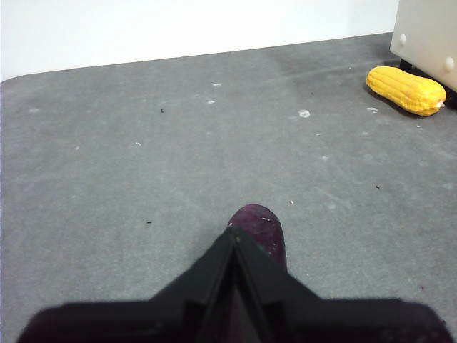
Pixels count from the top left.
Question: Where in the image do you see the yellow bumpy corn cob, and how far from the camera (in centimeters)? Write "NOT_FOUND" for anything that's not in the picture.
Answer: (405, 88), 42cm

